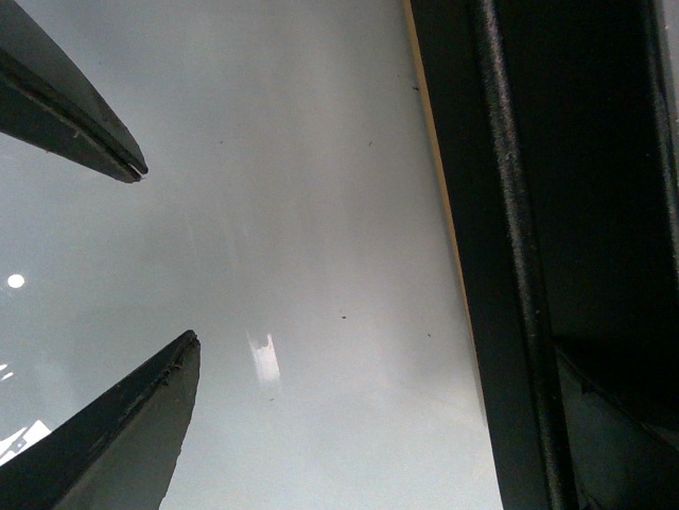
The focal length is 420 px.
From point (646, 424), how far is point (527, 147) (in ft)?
0.17

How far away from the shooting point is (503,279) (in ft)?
0.29

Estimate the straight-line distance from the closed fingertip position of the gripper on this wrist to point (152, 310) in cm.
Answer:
12.9

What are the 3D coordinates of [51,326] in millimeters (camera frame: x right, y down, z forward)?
(-119, 27, 172)

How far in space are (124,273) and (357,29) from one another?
0.19 m

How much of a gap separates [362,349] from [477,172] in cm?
17.2

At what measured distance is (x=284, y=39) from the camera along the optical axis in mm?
225

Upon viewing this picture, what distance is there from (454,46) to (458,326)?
0.728 ft

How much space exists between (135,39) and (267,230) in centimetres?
10.5

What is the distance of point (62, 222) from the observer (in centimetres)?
17.4

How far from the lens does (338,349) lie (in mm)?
237

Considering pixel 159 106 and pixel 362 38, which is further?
pixel 362 38

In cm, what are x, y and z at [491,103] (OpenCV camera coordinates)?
(2.9, -3.0, 8.1)

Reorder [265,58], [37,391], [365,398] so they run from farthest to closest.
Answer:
[365,398], [265,58], [37,391]

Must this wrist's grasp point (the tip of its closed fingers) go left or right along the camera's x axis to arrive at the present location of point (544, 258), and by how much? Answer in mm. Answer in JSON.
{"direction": "right", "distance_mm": 34}

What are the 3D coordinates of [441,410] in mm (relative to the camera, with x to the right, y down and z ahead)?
(66, 97, 272)

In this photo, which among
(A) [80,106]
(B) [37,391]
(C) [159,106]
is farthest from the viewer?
(C) [159,106]

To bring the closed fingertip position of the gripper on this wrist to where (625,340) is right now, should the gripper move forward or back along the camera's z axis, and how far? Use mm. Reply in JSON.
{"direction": "back", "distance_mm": 22}

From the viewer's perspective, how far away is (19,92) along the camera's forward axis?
2.92 inches

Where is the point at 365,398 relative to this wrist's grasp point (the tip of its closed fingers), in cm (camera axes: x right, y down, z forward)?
(0.7, 5.8, 14.3)

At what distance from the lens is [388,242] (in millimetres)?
254

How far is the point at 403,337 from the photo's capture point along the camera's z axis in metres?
0.26

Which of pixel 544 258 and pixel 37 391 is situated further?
pixel 37 391

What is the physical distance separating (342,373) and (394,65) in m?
0.19

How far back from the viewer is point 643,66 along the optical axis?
0.07 m

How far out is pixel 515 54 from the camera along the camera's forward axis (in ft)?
0.26
